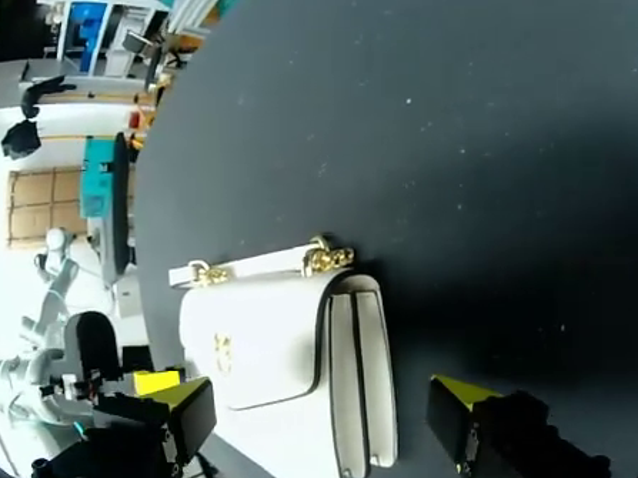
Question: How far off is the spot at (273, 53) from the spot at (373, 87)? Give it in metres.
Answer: Straight line: 0.130 metres.

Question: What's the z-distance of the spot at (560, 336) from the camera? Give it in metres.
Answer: 0.096 metres or so.

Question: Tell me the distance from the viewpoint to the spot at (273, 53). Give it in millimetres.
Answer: About 238 millimetres.

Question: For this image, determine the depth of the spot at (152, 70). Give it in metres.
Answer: Somewhere near 1.556 metres.

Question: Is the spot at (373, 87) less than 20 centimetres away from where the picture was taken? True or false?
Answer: True

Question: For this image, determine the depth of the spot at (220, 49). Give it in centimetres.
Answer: I'd say 32.2 centimetres.

